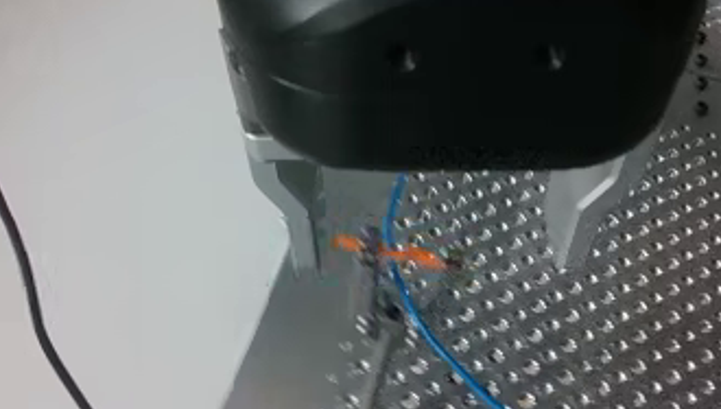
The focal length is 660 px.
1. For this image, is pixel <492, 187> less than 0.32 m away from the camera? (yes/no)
no
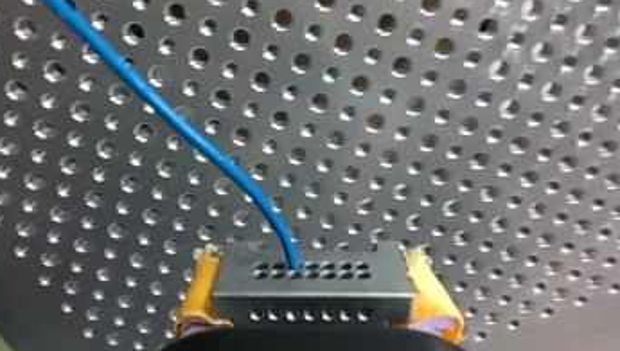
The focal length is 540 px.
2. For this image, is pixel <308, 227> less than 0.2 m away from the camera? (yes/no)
no
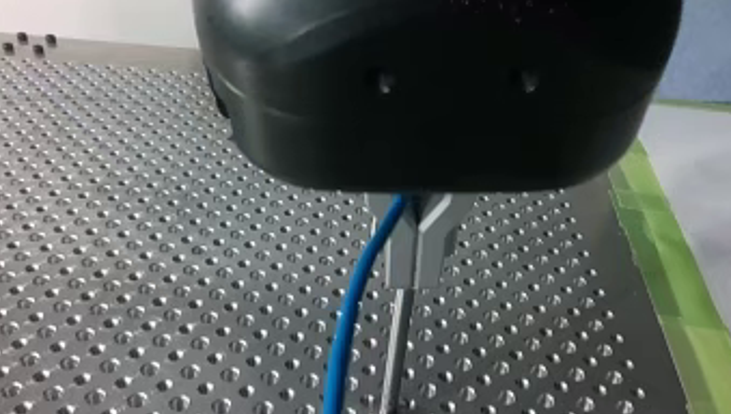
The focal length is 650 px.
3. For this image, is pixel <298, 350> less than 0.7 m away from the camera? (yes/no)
yes
